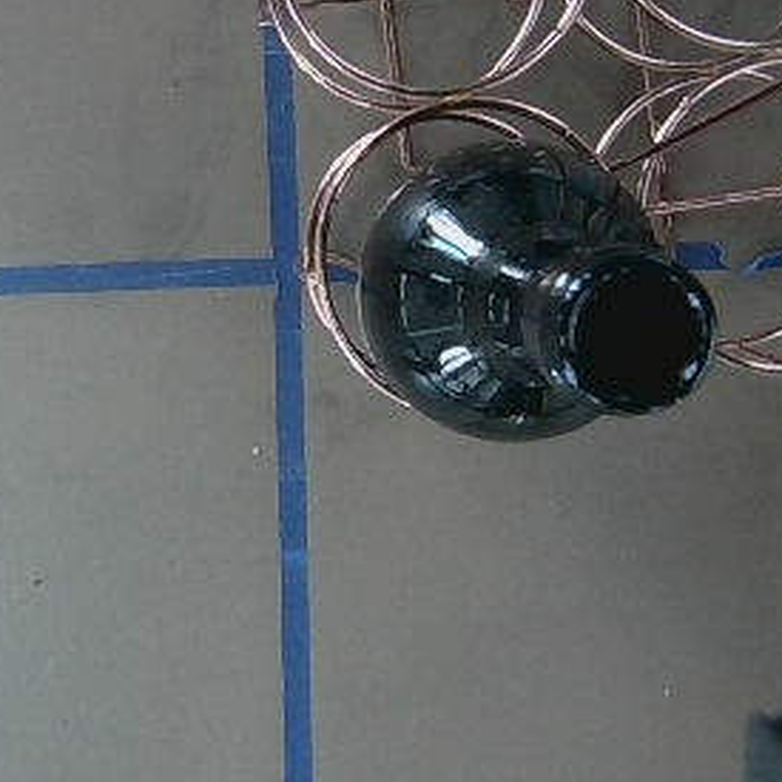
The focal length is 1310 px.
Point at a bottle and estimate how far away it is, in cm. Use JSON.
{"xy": [524, 305], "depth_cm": 24.3}
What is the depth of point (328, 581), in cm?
47.4
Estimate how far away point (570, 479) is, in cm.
47.1
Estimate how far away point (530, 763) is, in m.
0.477
